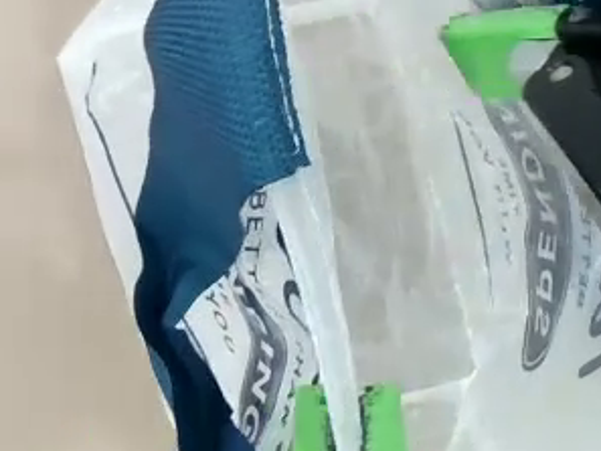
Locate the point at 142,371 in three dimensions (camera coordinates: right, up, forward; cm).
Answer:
(-8.4, -7.5, 37.5)

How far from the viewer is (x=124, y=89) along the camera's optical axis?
14.15 inches

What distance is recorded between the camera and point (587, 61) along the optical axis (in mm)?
129

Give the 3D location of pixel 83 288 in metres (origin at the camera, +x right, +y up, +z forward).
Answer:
(-0.111, -0.031, 0.365)

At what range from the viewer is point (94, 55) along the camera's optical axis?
358 mm

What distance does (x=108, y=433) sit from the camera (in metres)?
0.371

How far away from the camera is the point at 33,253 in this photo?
0.357 m

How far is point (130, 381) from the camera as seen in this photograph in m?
0.373

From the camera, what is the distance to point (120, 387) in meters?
0.372

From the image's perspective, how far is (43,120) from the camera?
35.6 cm

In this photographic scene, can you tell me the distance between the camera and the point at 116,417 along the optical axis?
372 mm
